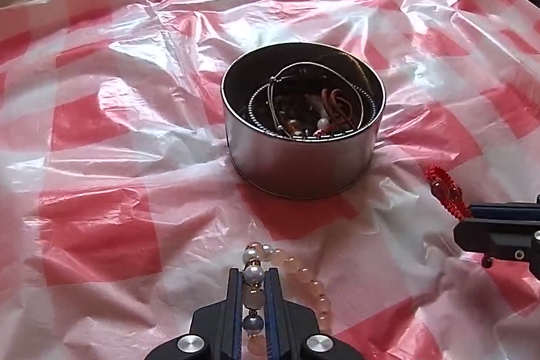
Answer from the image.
the round metal tin at (304, 163) how wide
A. 2.0 inches
B. 3.5 inches
B
How much distance separates the camera from the round metal tin at (304, 163)?
A. 2.2 inches
B. 3.2 inches
C. 6.8 inches
D. 4.7 inches
C
Estimate the distance between the camera and the red-and-white checked plastic sheet at (35, 168).
A. 3.7 inches
B. 11.4 inches
C. 6.5 inches
C
What's the 3D distance the round metal tin at (304, 163) to the red-and-white checked plastic sheet at (35, 168)?
A. 6.0 inches
B. 3.5 inches
A
